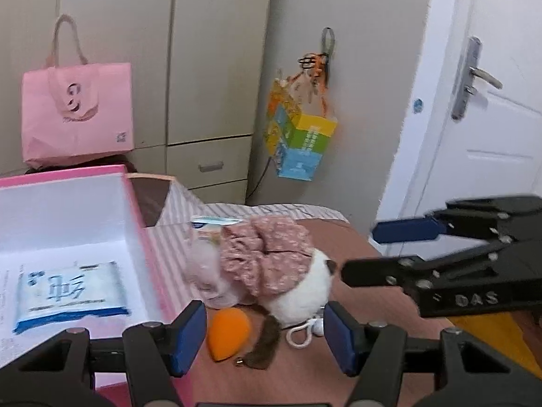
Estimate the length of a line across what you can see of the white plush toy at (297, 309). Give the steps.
Actual size ≈ 12.9 cm
Opposite edges: (237, 363), (332, 280)
Size in pixels = √((332 - 237)² + (363 - 280)²) = 126 px
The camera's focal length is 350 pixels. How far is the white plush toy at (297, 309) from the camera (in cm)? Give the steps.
Depth = focal length × actual size / size in pixels = 350 × 12.9 / 126 = 35.8 cm
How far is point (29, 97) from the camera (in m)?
0.739
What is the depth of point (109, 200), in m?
0.400
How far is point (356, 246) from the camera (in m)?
0.524
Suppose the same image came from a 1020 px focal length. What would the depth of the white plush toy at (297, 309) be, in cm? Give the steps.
Depth = focal length × actual size / size in pixels = 1020 × 12.9 / 126 = 104.4 cm
